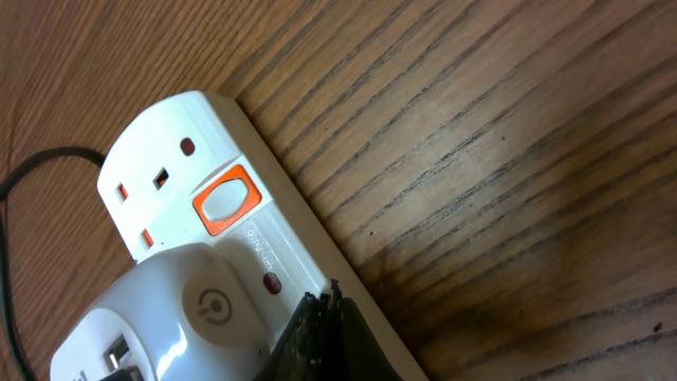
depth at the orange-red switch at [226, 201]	11 centimeters
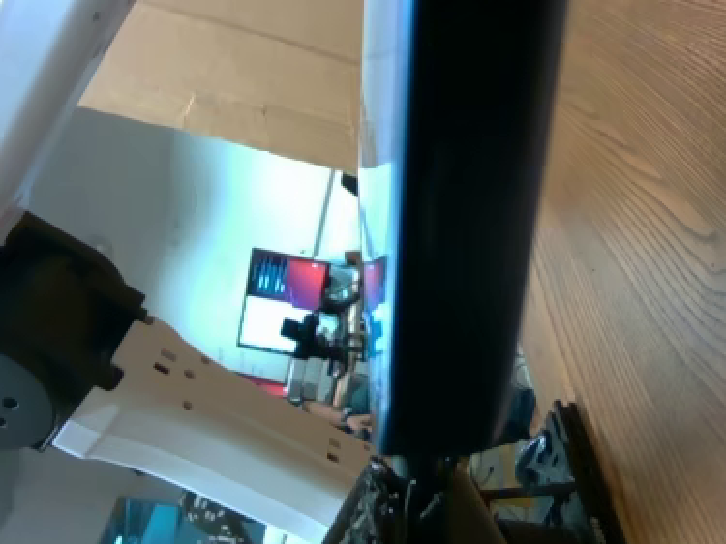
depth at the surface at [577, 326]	55 centimeters
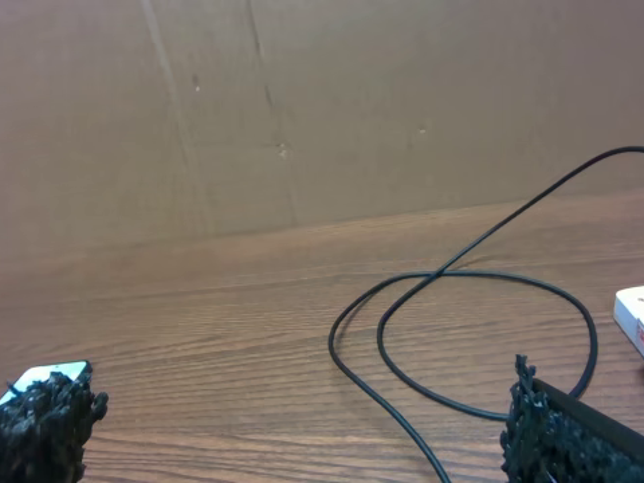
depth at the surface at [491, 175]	59 centimeters
